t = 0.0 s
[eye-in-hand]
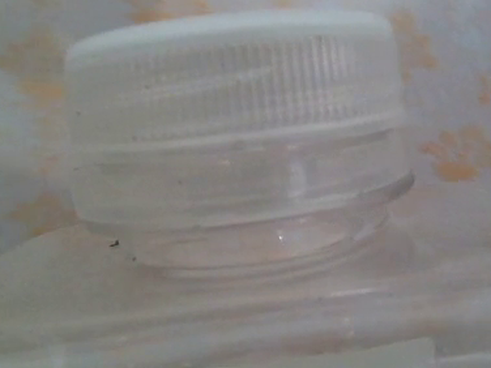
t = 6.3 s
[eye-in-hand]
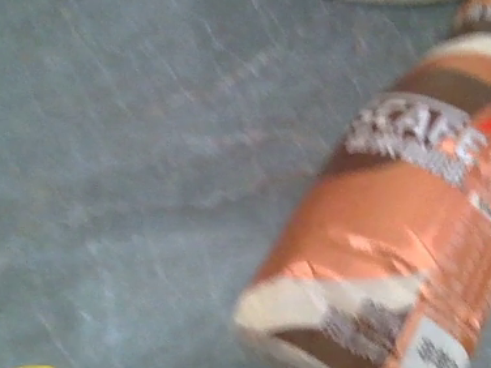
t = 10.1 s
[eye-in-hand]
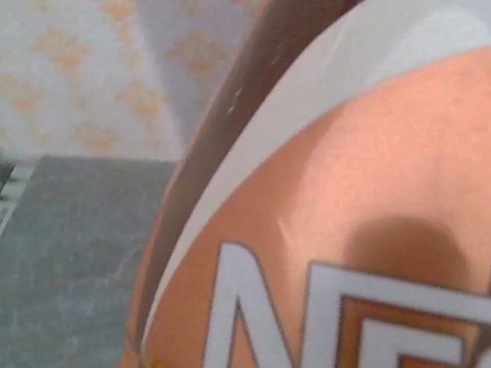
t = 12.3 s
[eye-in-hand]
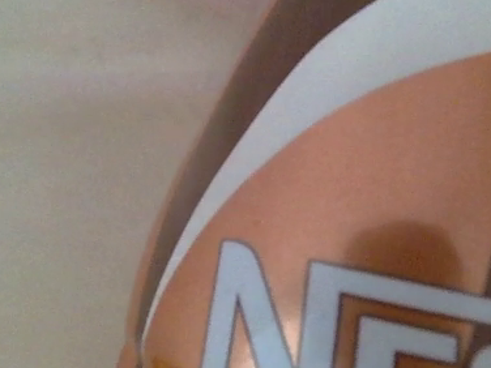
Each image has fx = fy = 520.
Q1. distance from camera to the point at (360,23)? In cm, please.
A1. about 6.3 centimetres

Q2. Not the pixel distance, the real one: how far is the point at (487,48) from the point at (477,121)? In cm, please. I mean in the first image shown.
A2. about 4.9 centimetres

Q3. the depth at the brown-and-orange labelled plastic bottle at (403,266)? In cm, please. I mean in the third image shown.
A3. about 5.2 centimetres

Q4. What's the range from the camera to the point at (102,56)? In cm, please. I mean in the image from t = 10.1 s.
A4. about 55.4 centimetres

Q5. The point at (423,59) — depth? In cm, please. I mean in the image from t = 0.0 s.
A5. about 31.3 centimetres

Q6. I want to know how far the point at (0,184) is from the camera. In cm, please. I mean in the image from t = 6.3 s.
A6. about 19.8 centimetres

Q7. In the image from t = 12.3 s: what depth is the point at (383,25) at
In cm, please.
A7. about 6.2 centimetres

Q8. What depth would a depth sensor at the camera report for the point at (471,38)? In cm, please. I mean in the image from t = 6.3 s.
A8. about 15.2 centimetres

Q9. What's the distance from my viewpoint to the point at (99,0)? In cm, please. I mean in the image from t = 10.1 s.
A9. about 50.4 centimetres

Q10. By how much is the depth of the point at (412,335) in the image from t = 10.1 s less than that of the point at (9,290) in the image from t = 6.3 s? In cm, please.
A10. 13.4 centimetres

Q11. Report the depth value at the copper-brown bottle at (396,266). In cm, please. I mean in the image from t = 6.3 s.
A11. about 11.3 centimetres

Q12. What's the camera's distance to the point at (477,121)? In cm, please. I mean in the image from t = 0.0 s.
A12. about 33.1 centimetres

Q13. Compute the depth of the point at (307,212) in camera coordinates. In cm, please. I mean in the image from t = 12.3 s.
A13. about 5.9 centimetres

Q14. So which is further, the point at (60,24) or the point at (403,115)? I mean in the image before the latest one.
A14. the point at (60,24)

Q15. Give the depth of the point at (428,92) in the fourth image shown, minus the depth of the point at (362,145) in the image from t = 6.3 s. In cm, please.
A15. -7.4 centimetres

